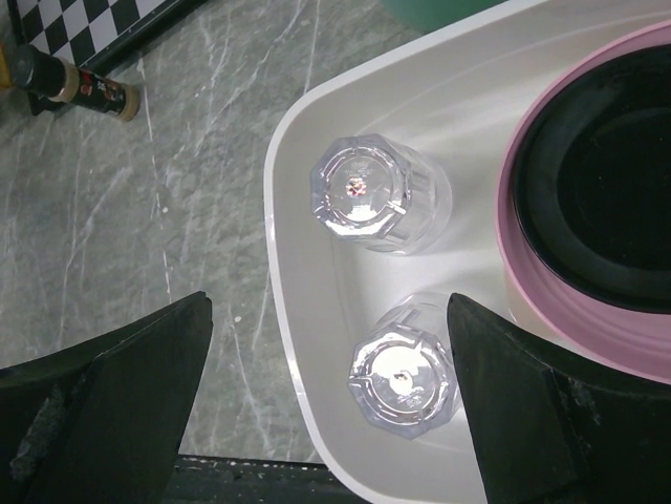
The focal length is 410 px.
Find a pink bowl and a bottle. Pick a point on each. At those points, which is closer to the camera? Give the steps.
Pink bowl: at (627, 340), depth: about 24.1 cm
Bottle: at (47, 76), depth: about 36.1 cm
Comparison: 24.1 < 36.1
Answer: pink bowl
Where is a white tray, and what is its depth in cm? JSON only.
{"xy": [448, 95], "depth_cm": 28.7}
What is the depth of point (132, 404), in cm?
9.4
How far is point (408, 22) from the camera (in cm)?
30.8
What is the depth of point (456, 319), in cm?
13.6
